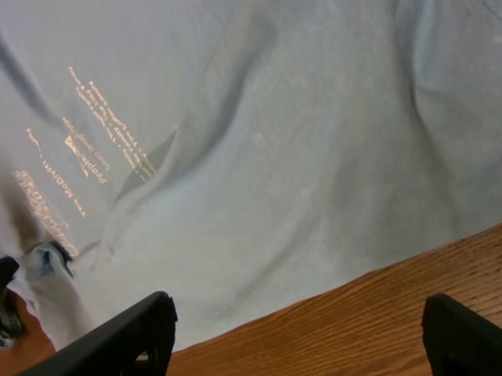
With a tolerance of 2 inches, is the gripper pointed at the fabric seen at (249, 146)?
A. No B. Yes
B

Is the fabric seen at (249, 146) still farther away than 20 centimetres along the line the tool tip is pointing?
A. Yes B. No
B

